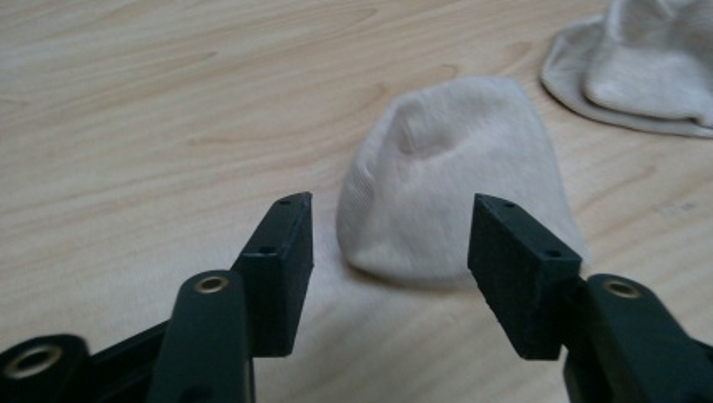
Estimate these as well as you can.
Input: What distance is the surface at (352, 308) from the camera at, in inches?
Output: The camera is separated from the surface at (352, 308) by 5.2 in.
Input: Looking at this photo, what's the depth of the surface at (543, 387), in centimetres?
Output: Along the camera's viewing axis, the surface at (543, 387) is 11.9 cm out.
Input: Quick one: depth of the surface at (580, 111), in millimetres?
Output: Seen from the camera, the surface at (580, 111) lies at a depth of 179 mm.
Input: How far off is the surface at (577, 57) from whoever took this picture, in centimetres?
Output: In camera coordinates, the surface at (577, 57) has a depth of 19.6 cm.
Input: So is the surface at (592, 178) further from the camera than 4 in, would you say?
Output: yes
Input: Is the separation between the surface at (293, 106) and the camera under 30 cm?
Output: yes
